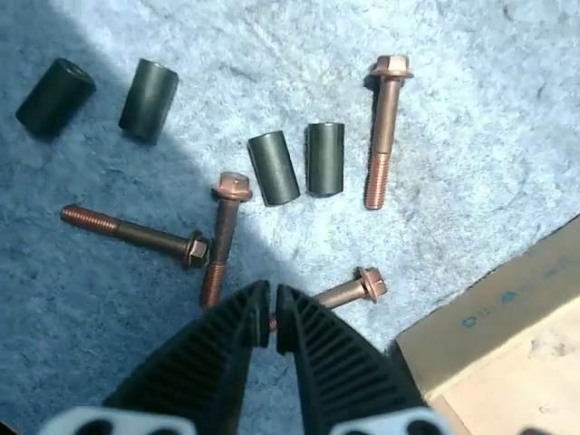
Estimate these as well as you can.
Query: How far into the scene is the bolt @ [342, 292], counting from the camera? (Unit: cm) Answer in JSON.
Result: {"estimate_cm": 21.7}
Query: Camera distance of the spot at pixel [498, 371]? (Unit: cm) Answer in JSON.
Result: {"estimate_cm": 23.8}
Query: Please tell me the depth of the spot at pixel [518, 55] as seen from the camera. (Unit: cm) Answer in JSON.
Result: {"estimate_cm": 20.2}
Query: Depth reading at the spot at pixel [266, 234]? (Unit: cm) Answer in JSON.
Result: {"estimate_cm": 21.5}
